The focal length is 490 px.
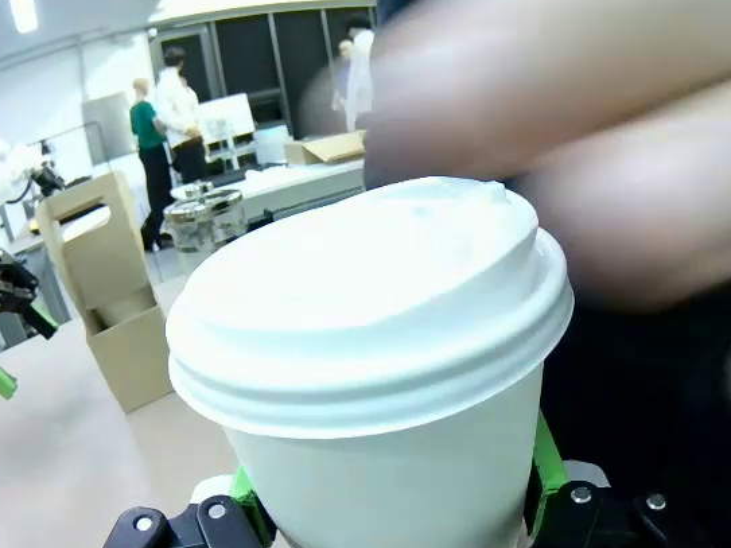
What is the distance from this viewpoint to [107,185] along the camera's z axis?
468mm

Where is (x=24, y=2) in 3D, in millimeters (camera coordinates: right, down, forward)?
(-2918, -2364, 2986)

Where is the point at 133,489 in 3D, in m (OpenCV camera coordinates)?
(-0.191, 0.171, 0.342)

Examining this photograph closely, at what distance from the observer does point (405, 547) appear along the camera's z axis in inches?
3.59

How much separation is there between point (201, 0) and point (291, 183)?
546.4cm

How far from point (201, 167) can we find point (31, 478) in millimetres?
4065

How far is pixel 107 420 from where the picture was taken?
44.1 centimetres

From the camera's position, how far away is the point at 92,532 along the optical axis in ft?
0.978

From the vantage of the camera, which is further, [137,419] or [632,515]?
[137,419]

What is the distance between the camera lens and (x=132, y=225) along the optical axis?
19.99 inches

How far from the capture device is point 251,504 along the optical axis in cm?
10.5

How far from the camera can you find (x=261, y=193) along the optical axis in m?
1.512

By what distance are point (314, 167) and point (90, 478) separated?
4.778ft

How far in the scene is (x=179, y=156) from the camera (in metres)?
3.999

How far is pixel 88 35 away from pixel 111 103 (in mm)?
988

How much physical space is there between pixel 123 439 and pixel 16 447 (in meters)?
0.150

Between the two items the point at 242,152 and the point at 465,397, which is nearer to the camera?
the point at 465,397

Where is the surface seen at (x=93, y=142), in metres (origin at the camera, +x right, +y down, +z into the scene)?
(-3.512, -1.741, 5.531)

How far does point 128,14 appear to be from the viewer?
4761mm

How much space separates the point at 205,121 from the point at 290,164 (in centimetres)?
334.9

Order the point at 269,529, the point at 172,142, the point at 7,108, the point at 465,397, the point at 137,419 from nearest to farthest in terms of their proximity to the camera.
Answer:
the point at 465,397 < the point at 269,529 < the point at 137,419 < the point at 172,142 < the point at 7,108

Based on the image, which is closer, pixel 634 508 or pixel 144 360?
pixel 634 508

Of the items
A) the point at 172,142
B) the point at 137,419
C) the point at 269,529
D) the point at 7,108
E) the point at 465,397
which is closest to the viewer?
the point at 465,397
